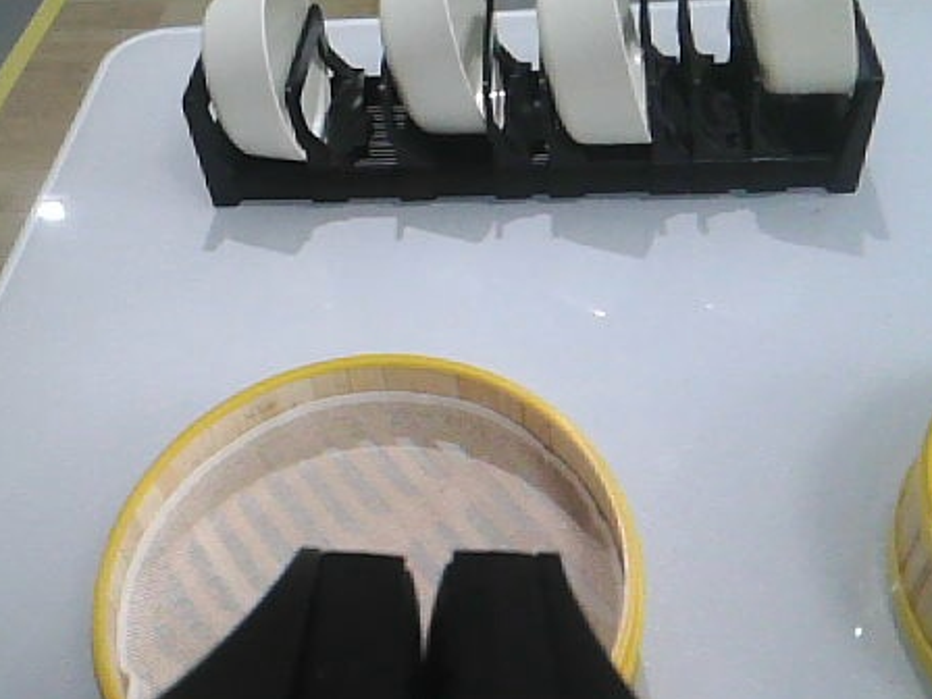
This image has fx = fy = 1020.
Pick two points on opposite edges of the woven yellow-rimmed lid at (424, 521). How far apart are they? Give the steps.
True size ≈ 21.4 cm
Opposite edges: (106, 548), (627, 505)
Apparent size = √((627 - 106)² + (548 - 505)²) = 523 px
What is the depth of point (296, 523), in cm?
47.2
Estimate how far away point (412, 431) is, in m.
0.498
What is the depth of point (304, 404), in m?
0.491
